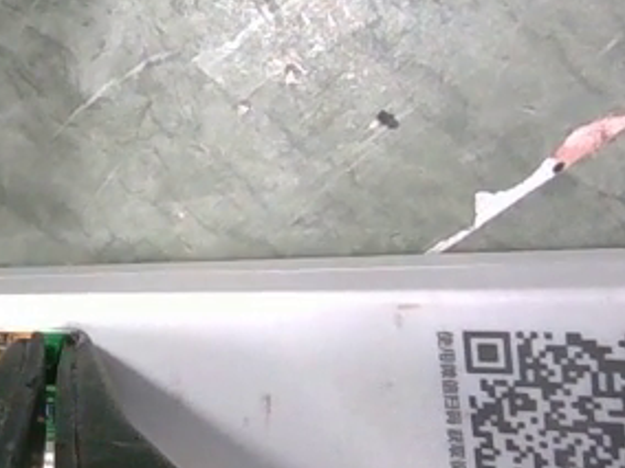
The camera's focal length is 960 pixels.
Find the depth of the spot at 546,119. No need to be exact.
~13 cm
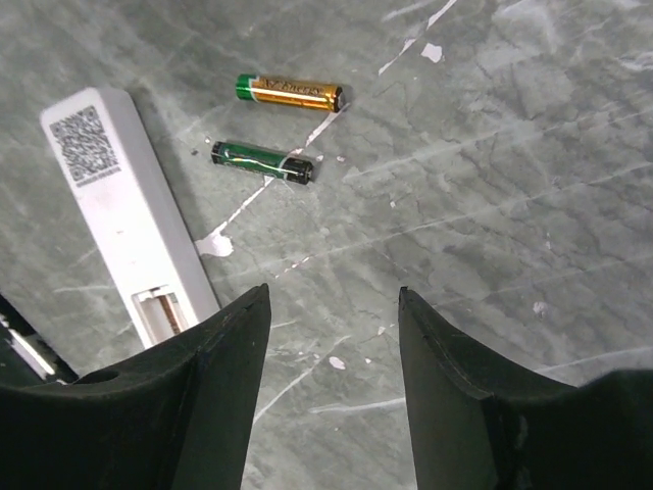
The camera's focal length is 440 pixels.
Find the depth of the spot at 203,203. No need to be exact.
~21 cm
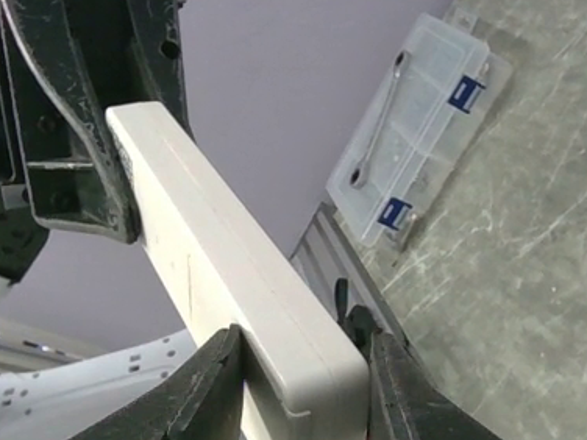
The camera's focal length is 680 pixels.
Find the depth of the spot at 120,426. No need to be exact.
~9 cm
